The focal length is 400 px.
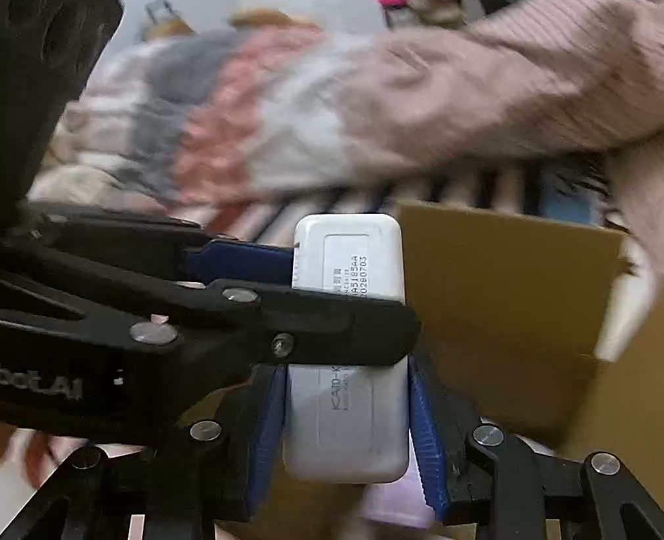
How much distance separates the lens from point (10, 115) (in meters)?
0.067

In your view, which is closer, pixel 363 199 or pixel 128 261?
pixel 128 261

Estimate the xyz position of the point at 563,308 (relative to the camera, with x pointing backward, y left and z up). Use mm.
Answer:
(-184, -119, -21)

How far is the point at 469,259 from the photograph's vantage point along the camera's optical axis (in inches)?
8.01

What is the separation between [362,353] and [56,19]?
0.111 metres

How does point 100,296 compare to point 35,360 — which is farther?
point 100,296

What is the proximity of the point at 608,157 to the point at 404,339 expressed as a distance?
1.767ft

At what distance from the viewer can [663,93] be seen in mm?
310

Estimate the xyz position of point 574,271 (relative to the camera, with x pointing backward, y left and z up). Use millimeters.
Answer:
(-175, -120, -2)

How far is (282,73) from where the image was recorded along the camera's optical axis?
0.608 metres

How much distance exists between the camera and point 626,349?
0.154 metres

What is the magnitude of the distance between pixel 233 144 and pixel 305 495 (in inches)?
20.97

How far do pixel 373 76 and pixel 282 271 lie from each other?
18.94 inches

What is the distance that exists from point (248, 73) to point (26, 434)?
2.222 feet

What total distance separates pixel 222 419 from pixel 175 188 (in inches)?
25.47

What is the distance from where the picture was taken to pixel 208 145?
24.37 inches

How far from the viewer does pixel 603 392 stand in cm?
16.9

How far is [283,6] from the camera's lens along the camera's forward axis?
2.813 meters

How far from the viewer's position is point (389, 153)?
51.0 cm

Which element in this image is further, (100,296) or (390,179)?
(390,179)

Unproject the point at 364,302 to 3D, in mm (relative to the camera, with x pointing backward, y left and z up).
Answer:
(-93, -7, -8)

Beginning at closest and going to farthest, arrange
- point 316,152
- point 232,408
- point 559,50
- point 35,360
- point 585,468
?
1. point 35,360
2. point 585,468
3. point 232,408
4. point 559,50
5. point 316,152

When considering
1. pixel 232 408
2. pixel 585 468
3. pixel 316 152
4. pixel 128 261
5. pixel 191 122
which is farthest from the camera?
pixel 191 122
